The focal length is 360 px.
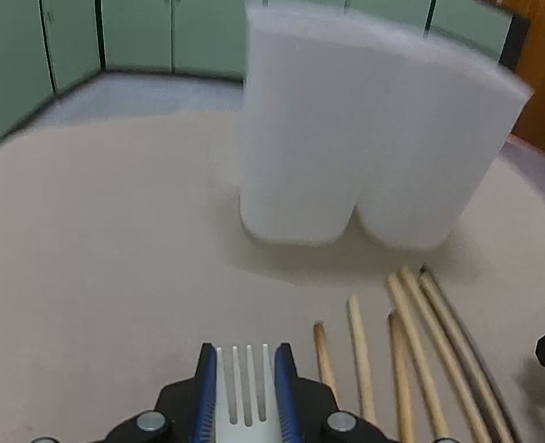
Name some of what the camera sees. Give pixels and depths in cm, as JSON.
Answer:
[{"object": "white plastic fork", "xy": [248, 428], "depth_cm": 10.2}, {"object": "white two-lobed holder", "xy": [365, 134], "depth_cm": 15.8}]

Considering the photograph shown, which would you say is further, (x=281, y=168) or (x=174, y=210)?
(x=174, y=210)

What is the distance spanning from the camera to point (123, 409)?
0.410ft

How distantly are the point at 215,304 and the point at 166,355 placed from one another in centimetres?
3.7

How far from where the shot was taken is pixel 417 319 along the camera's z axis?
181 mm

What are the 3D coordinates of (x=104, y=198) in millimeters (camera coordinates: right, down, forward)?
(-114, -18, 224)

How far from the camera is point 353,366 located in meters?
0.16

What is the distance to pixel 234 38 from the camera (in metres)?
1.59

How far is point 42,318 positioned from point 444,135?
0.737 feet

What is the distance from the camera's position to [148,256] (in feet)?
0.62

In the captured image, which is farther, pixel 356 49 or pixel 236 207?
pixel 236 207

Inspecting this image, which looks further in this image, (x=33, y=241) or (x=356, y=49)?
(x=33, y=241)

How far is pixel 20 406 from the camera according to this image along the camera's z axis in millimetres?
114

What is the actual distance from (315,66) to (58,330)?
16.8 centimetres

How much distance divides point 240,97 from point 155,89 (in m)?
0.44

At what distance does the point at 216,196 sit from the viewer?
23.6 centimetres

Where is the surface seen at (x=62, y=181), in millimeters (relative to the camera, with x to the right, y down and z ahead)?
(-157, -35, 235)

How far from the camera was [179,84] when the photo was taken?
5.680 feet
